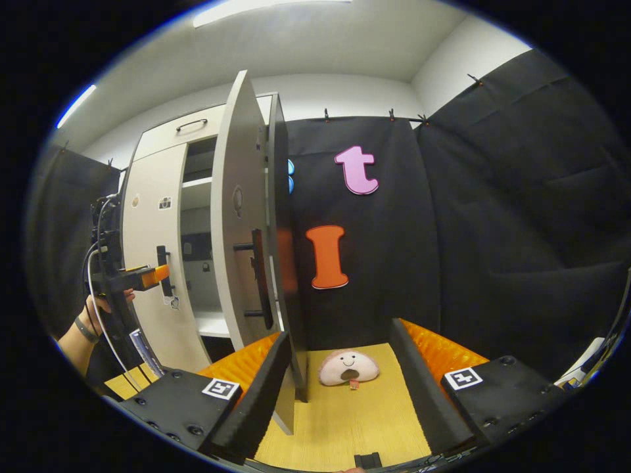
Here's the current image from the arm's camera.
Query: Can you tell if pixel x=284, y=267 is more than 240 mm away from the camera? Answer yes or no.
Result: Yes.
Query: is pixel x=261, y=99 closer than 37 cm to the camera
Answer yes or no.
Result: No.
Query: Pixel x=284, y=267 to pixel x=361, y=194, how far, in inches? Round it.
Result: About 24 in.
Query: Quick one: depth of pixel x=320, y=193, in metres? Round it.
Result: About 0.97 m.
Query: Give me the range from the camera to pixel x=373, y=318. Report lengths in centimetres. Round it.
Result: 90 cm.
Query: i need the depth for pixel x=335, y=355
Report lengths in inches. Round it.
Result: Looks like 25 in.
